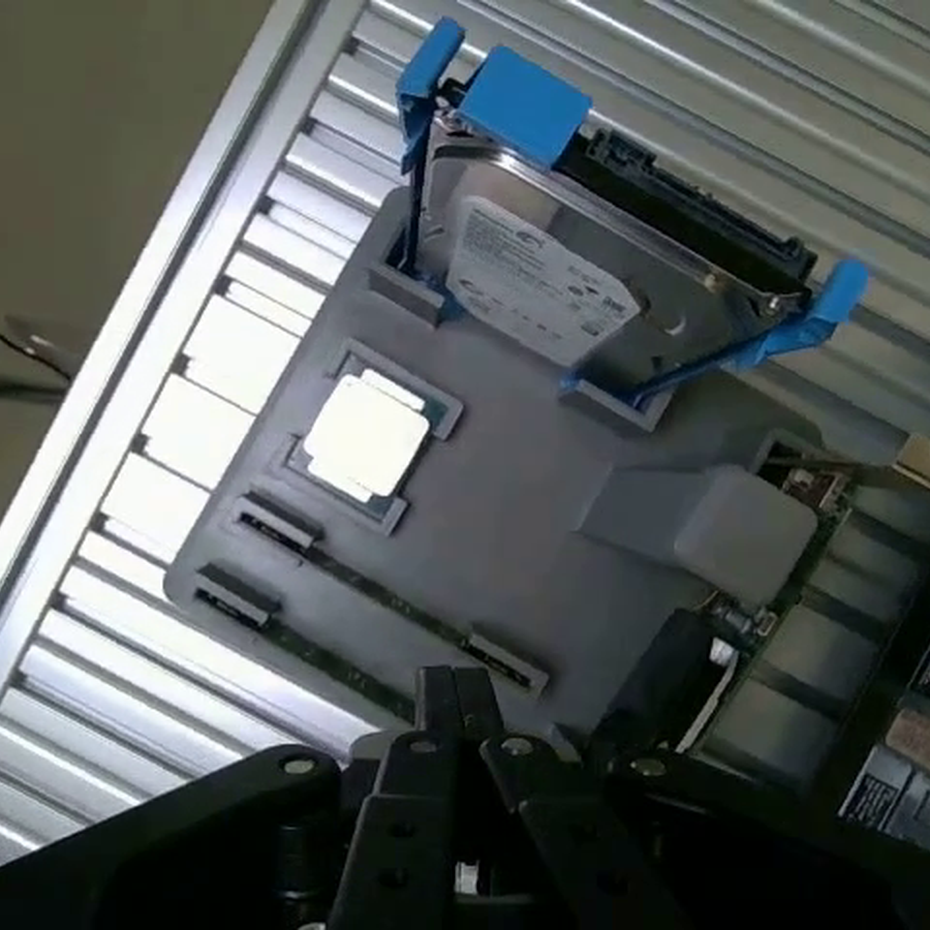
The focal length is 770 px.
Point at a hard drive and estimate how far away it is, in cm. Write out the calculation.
Pixel: (603, 262)
Edges: (428, 154), (743, 342)
Apparent size = sqrt((743 - 428)**2 + (342 - 154)**2) = 367 px
True size ~ 9.7 cm
Distance = focal length * true size / apparent size = 770 * 9.7 / 367 = 20.4 cm
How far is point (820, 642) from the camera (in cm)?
33.4
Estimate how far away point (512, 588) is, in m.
0.327
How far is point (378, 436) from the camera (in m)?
0.314
